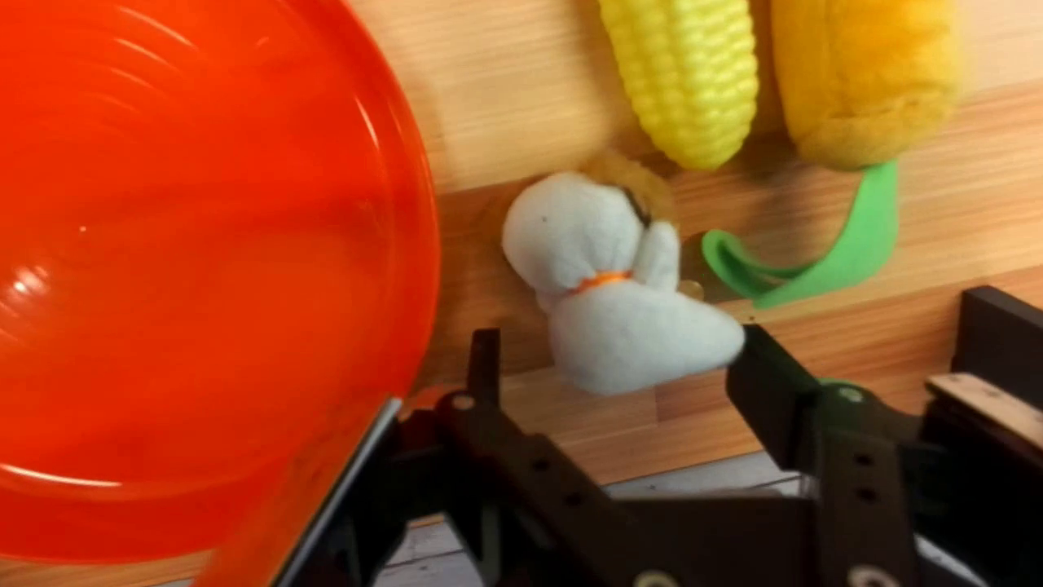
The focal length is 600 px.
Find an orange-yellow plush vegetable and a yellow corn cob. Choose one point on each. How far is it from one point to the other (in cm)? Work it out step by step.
Orange-yellow plush vegetable: at (863, 73), depth ≈ 13.6 cm
Yellow corn cob: at (692, 81), depth ≈ 13.8 cm
Offset in the image plane ≈ 3.8 cm
Depth offset = 13.8 - 13.6 = 0.2 cm
Straight-line distance = √(offset in the image plane² + depth offset²) = √(3.8² + 0.2²) = 3.8 cm
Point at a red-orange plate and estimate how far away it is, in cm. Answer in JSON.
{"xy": [204, 244], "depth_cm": 16.6}
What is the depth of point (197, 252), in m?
0.166
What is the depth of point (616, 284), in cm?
14.3
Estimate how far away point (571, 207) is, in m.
0.143
